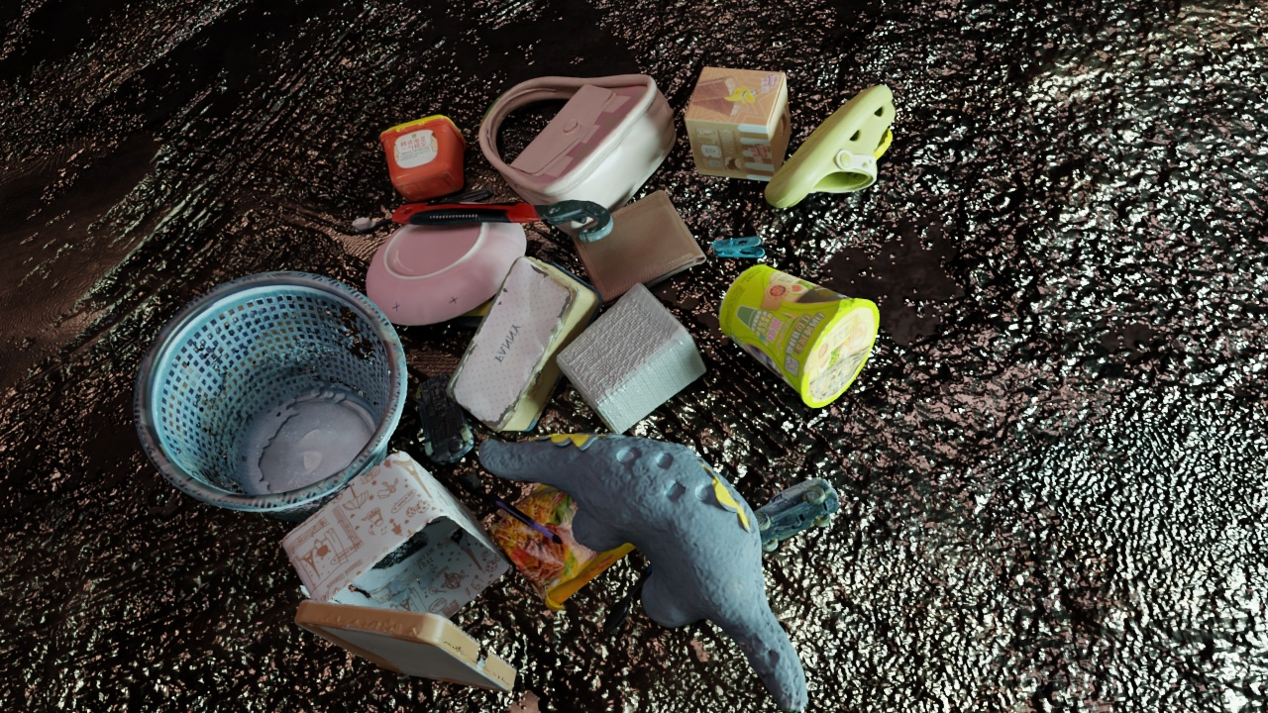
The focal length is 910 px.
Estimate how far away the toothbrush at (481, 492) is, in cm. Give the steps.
Opposite edges: (463, 474), (556, 543)
Physical span across the line of sight ≈ 10.9 cm
Span in the image = √((556 − 463)² + (543 − 474)²) = 116 px
Depth = focal length × physical span ÷ span in the image = 910 × 10.9 ÷ 116 = 85.5 cm
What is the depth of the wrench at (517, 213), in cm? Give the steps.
Opposite edges: (392, 220), (612, 220)
Physical span across the line of sight ≈ 24.0 cm
Span in the image = 612 − 392 = 220 px
Depth = focal length × physical span ÷ span in the image = 910 × 24.0 ÷ 220 = 99.3 cm
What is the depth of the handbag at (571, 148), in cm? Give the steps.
Opposite edges: (478, 137), (676, 137)
Physical span across the line of sight ≈ 23.5 cm
Span in the image = 676 − 478 = 198 px
Depth = focal length × physical span ÷ span in the image = 910 × 23.5 ÷ 198 = 108.0 cm
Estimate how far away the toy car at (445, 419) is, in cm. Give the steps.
Opposite edges: (423, 382), (458, 461)
Physical span across the line of sight ≈ 9.0 cm
Span in the image = √((458 − 423)² + (461 − 382)²) = 86 px
Depth = focal length × physical span ÷ span in the image = 910 × 9.0 ÷ 86 = 95.2 cm
